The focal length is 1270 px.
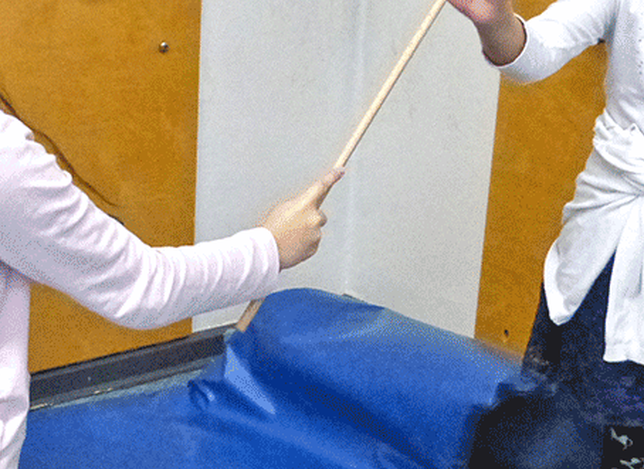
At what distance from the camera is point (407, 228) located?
2834 millimetres

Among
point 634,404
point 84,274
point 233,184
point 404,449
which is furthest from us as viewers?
point 233,184

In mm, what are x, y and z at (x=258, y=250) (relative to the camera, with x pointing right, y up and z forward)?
(-58, -14, 1184)

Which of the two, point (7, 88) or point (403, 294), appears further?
point (403, 294)

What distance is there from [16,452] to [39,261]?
8.0 inches

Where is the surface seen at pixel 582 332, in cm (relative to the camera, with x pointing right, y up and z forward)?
(35, -13, 173)

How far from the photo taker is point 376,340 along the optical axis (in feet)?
8.12

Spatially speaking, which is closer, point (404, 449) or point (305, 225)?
point (305, 225)

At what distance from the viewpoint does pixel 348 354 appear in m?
2.45

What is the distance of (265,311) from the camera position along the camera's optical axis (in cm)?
264

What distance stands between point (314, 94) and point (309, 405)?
2.40 ft

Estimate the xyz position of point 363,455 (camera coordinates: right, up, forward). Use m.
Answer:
(0.08, -0.40, 2.35)

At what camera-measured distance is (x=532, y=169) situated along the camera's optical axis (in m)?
2.49

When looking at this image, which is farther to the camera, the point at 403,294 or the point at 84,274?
the point at 403,294

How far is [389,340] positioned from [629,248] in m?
0.87

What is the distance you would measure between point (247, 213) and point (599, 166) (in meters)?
1.23

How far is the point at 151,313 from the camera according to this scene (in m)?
1.12

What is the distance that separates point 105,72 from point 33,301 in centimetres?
46

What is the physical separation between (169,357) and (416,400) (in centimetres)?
68

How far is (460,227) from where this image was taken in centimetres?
270

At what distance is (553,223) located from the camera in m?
2.47

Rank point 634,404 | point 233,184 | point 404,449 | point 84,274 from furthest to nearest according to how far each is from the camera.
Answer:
point 233,184 → point 404,449 → point 634,404 → point 84,274

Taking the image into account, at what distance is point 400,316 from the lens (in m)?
2.60
